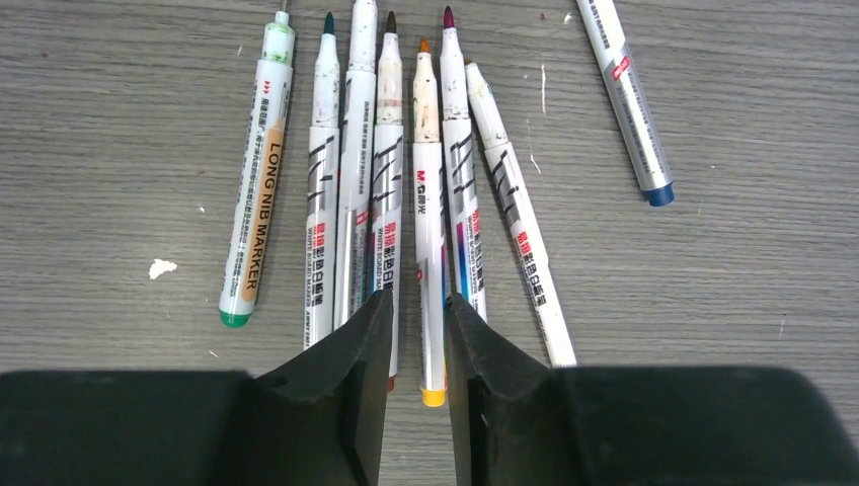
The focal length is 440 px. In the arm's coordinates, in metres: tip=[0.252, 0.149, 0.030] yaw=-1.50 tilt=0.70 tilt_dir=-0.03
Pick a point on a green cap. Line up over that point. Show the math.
Green cap: pixel (234, 321)
Going straight down, the gripper lands at: (412, 287)
Offset right in the picture ~ -0.064 m
Offset up in the picture ~ -0.009 m
Picture right, in the arm's axes = (cos(yaw), sin(yaw)) = (cos(-1.50), sin(-1.50)) = (0.071, -0.997)
Picture up, in the arm's axes = (-sin(yaw), cos(yaw)) = (0.997, 0.071)
Move = offset right * picture right + offset up * picture up = -0.064 * (0.071, -0.997) + (-0.009) * (0.997, 0.071) = (-0.014, 0.063) m
Goal = tip + move = (0.252, 0.149) + (-0.014, 0.063) = (0.238, 0.212) m
Length of the move = sqrt((-0.014)**2 + 0.063**2) = 0.065 m
Lined up already (within 0.02 m)? 0.065 >= 0.02, so no
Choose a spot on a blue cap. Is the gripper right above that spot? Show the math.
Blue cap: pixel (660, 196)
Going straight down, the gripper lands at: (412, 287)
Offset right in the picture ~ 0.092 m
Offset up in the picture ~ 0.034 m
Picture right, in the arm's axes = (cos(yaw), sin(yaw)) = (cos(-1.50), sin(-1.50)) = (0.071, -0.997)
Picture up, in the arm's axes = (-sin(yaw), cos(yaw)) = (0.997, 0.071)
Move = offset right * picture right + offset up * picture up = 0.092 * (0.071, -0.997) + 0.034 * (0.997, 0.071) = (0.040, -0.089) m
Goal = tip + move = (0.252, 0.149) + (0.040, -0.089) = (0.292, 0.060) m
Length of the move = sqrt(0.040**2 + (-0.089)**2) = 0.098 m
Lined up (within 0.02 m)? 0.098 >= 0.02, so no
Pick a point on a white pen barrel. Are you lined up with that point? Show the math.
White pen barrel: pixel (323, 162)
Going straight down, the gripper lands at: (412, 287)
Offset right in the picture ~ -0.030 m
Offset up in the picture ~ 0.046 m
Picture right, in the arm's axes = (cos(yaw), sin(yaw)) = (cos(-1.50), sin(-1.50)) = (0.071, -0.997)
Picture up, in the arm's axes = (-sin(yaw), cos(yaw)) = (0.997, 0.071)
Move = offset right * picture right + offset up * picture up = -0.030 * (0.071, -0.997) + 0.046 * (0.997, 0.071) = (0.044, 0.033) m
Goal = tip + move = (0.252, 0.149) + (0.044, 0.033) = (0.296, 0.182) m
Length of the move = sqrt(0.044**2 + 0.033**2) = 0.055 m
Lined up (within 0.02 m)? 0.055 >= 0.02, so no
